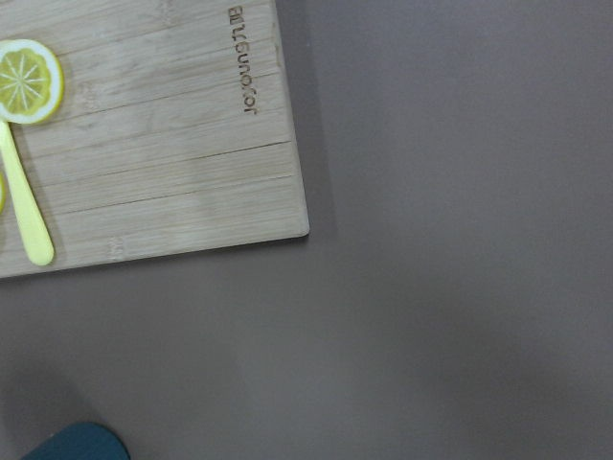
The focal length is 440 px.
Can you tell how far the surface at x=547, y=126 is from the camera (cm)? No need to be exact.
Approx. 27 cm.
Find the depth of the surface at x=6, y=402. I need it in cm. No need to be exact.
Approx. 39 cm.
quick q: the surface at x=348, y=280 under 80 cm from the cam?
Yes.
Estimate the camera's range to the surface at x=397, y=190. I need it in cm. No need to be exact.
Approx. 30 cm.
